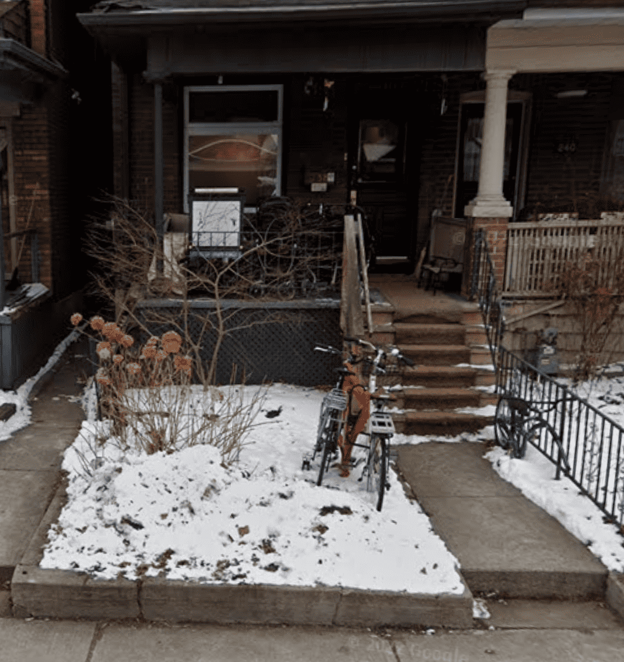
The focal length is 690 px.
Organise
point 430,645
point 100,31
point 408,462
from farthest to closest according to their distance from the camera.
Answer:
1. point 100,31
2. point 408,462
3. point 430,645

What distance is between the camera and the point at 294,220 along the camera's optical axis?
819 cm

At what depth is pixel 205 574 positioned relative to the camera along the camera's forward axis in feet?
13.9

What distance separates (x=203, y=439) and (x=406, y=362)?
1695 mm

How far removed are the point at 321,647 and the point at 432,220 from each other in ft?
24.4

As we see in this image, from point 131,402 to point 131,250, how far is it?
368 centimetres

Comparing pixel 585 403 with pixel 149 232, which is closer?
pixel 585 403

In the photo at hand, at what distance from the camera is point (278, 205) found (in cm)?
861

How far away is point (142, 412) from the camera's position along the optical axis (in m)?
5.49

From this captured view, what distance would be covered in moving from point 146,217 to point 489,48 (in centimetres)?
537

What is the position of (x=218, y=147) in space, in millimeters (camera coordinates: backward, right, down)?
(-10320, -1396, -2741)

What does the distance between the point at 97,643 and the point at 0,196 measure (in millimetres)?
6084

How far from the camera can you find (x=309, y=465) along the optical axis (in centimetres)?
557

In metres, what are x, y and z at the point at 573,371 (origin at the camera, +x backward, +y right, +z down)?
(-8.47, 3.21, 0.50)

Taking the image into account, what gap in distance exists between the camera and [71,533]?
4.54 meters

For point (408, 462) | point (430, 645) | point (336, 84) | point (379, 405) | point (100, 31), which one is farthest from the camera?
point (336, 84)

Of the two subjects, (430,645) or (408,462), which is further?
(408,462)

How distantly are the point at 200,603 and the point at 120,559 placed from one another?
0.61m

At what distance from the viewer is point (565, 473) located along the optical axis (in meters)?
5.68

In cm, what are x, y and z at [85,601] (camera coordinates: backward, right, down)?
(-412, -136, 162)

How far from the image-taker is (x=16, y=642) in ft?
12.8

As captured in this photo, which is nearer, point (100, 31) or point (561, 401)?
point (561, 401)

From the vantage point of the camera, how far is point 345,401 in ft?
17.6
